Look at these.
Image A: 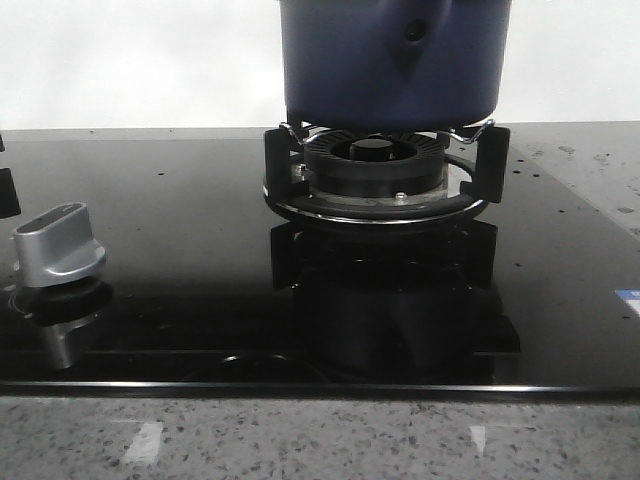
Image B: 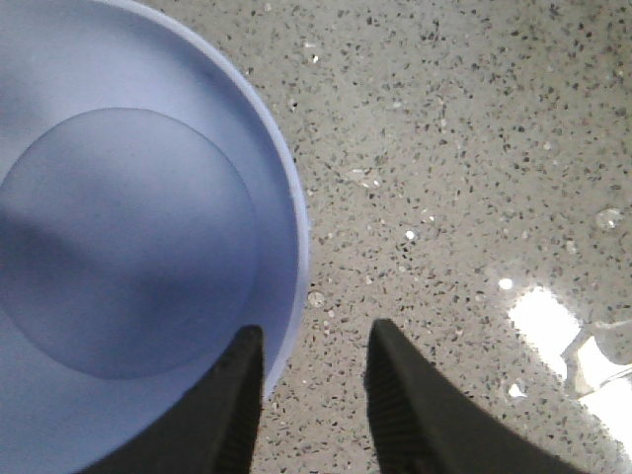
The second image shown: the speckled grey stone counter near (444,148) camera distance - 20.8 cm
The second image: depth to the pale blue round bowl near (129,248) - 20.3 cm
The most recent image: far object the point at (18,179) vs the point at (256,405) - the point at (18,179)
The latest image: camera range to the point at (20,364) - 18.7 cm
